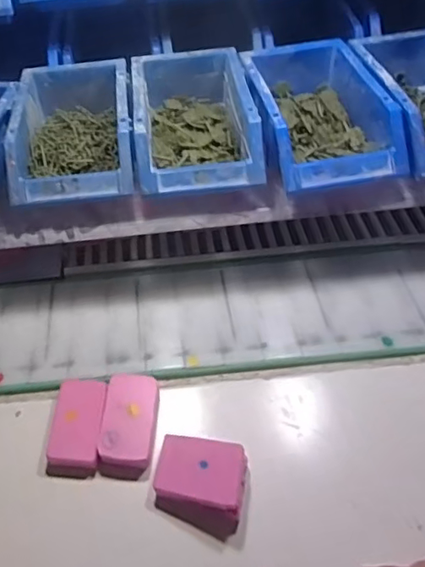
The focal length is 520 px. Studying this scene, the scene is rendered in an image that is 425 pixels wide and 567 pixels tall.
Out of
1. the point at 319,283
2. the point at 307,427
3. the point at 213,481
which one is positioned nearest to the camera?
the point at 213,481

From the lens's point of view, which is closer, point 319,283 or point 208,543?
point 208,543

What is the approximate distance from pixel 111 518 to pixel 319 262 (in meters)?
0.316

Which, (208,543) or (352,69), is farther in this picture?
(352,69)

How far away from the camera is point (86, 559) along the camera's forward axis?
1.515ft

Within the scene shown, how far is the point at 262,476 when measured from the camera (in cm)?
49.4

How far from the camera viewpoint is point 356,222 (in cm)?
63.9

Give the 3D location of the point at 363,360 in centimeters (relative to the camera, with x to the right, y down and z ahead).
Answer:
(13.7, 6.0, 55.0)

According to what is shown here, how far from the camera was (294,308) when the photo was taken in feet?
1.857

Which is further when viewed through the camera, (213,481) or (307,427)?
(307,427)

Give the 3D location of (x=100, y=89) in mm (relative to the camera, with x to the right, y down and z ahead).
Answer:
(-131, -227, 563)

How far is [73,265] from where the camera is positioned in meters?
0.609

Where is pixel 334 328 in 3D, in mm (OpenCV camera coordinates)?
(115, 33, 561)

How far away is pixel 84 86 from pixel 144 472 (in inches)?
15.32

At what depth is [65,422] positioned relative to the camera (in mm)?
499

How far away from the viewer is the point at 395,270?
0.604m

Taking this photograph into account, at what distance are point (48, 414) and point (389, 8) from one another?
28.58 inches

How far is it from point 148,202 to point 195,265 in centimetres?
11.3

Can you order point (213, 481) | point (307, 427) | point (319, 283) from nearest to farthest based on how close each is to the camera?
point (213, 481) → point (307, 427) → point (319, 283)

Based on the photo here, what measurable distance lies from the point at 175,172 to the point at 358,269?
0.790 feet

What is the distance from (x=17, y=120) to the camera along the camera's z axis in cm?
47.8

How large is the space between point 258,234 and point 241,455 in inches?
9.90

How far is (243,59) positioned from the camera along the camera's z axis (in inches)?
21.30
